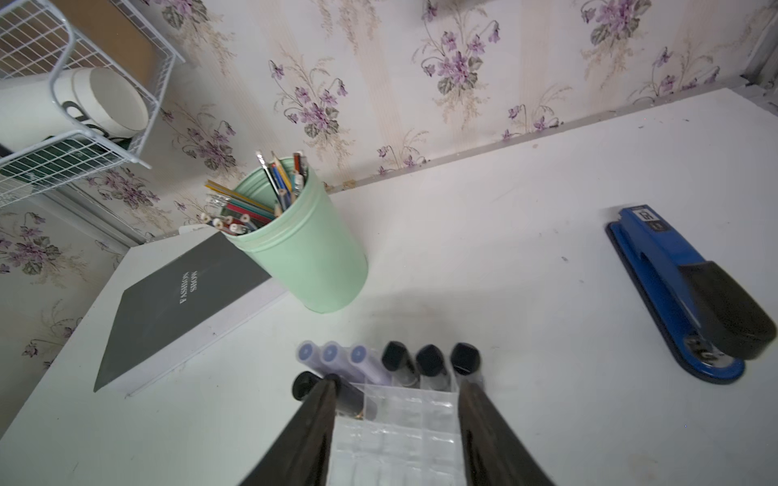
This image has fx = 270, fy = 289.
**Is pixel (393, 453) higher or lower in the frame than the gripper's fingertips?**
lower

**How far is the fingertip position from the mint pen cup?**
about 8 inches

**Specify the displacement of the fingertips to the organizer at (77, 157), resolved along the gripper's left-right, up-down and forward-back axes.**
13 inches left / 1 inch up / 9 inches forward

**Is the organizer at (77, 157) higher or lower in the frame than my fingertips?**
higher

